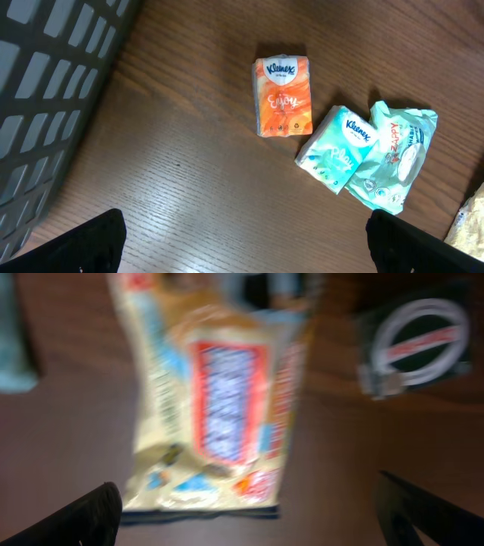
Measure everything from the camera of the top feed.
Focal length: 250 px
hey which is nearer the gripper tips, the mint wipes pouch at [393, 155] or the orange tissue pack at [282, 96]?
the orange tissue pack
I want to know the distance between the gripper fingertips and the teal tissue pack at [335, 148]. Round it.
17 centimeters
